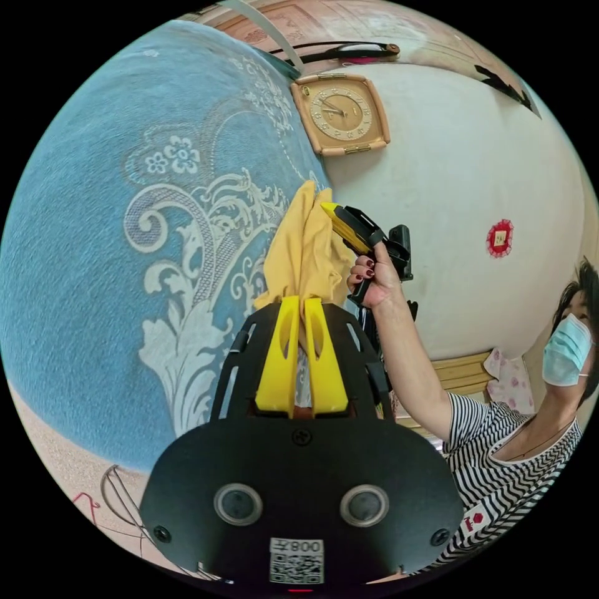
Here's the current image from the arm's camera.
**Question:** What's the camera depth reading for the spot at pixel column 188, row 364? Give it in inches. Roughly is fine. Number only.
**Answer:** 5

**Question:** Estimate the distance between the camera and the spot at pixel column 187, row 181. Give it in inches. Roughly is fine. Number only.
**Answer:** 5

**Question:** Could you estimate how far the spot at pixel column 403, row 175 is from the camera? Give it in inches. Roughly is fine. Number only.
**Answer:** 32

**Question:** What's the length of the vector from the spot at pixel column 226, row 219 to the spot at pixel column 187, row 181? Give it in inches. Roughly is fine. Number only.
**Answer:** 3

